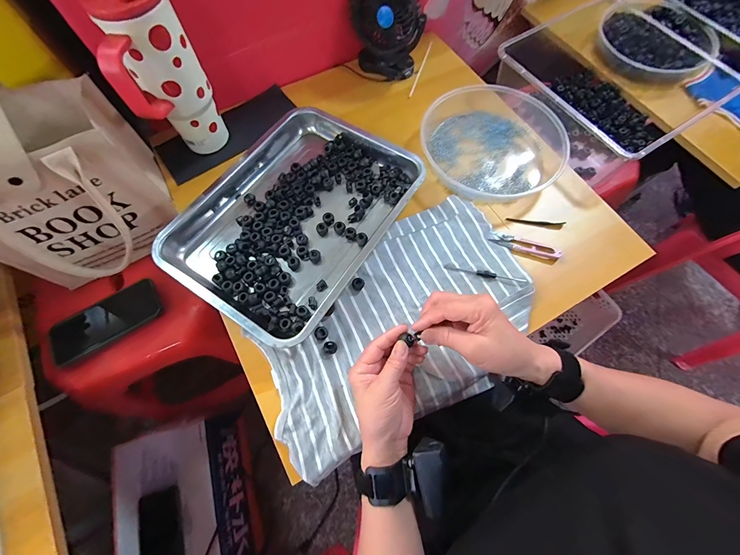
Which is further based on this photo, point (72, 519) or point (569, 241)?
point (72, 519)

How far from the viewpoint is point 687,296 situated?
3.401 ft

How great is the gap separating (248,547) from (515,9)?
1375 millimetres

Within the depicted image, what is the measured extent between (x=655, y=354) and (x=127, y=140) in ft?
4.547

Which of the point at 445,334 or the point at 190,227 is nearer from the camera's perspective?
the point at 445,334

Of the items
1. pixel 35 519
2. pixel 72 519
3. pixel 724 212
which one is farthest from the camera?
pixel 724 212

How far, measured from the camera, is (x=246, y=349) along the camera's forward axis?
1.384 ft

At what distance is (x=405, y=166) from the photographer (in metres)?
0.501

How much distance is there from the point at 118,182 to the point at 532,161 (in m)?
0.628

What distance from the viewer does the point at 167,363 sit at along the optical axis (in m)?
0.543

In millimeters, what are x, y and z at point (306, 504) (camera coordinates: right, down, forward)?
(-162, 578, 811)

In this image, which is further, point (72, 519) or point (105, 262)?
point (72, 519)

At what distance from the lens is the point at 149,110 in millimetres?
405

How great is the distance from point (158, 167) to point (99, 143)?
0.472ft

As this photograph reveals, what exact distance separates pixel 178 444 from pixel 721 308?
155.8 centimetres

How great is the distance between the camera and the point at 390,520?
319 millimetres

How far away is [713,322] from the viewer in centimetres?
98.4

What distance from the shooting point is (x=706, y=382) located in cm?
95.1

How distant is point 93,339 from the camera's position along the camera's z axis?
22.49 inches

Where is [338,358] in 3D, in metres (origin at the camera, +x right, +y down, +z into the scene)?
(-0.040, 0.105, 0.414)

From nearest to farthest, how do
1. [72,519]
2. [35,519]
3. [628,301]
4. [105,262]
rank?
[35,519], [105,262], [72,519], [628,301]

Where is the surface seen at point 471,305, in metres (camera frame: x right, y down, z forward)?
(0.103, 0.029, 0.324)

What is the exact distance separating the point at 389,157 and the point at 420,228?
133mm
